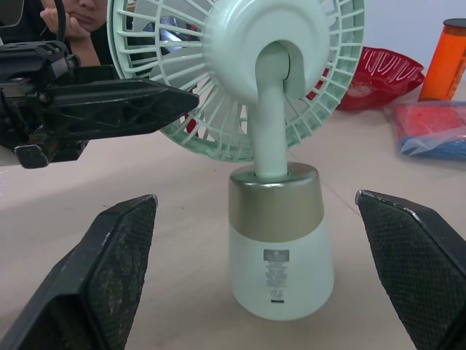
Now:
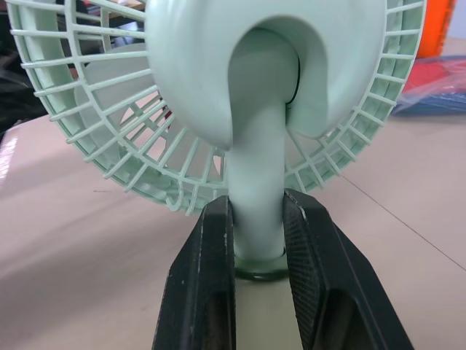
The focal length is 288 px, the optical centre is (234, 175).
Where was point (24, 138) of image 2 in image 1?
hidden
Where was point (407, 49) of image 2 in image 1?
moved
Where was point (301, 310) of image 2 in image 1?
on the gripper
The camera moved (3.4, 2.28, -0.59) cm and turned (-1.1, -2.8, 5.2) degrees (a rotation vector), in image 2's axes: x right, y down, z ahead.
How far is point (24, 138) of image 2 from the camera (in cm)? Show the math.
In image 1: hidden, so can't triangulate
Depth ≈ 53.8 cm
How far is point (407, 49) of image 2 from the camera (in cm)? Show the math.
In image 1: it moved, so can't triangulate
Depth ≈ 10.0 cm
